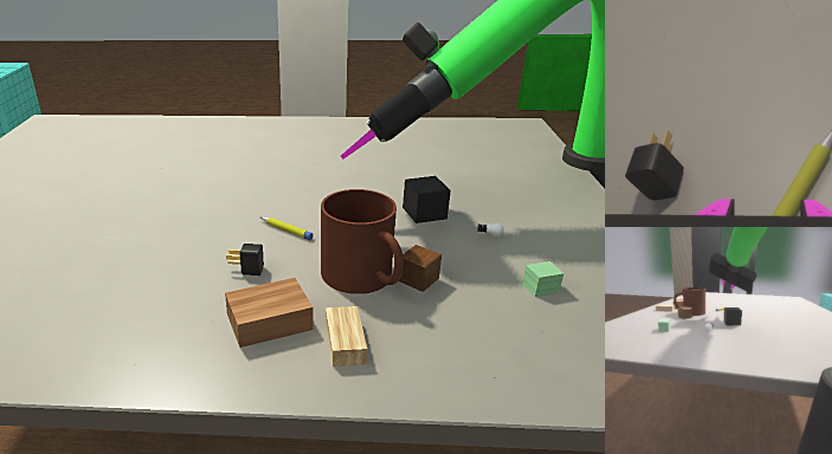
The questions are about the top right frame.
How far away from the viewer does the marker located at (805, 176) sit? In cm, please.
27.7

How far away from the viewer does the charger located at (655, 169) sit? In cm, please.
31.4

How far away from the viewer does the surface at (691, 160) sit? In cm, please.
35.1

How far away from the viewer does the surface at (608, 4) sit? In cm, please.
62.8

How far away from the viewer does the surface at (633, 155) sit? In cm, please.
32.8

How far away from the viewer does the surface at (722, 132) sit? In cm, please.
35.5

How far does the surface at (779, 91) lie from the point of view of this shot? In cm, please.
35.5

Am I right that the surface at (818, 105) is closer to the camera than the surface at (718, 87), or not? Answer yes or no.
yes

